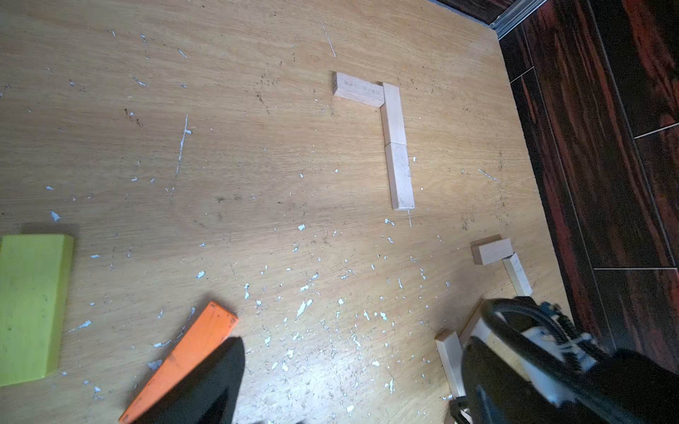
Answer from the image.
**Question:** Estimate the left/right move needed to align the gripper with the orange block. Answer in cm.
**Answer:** 11.4 centimeters left to line up with the orange block.

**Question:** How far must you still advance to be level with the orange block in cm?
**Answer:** The orange block is 7.8 centimeters ahead.

